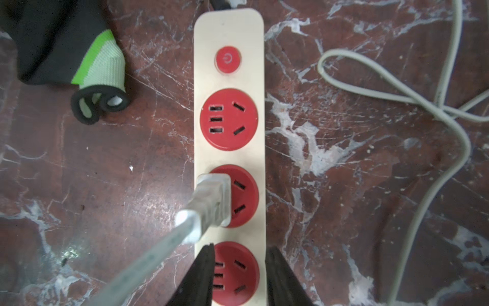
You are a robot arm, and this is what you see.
Is a left pan the correct fix for the black-green glove at (79,52) being off-centre?
A. no
B. yes
B
To swap the black-green glove at (79,52) and the cream power strip at (228,31), which way should someone at the camera slide the black-green glove at (79,52), left or right?
A. left
B. right
B
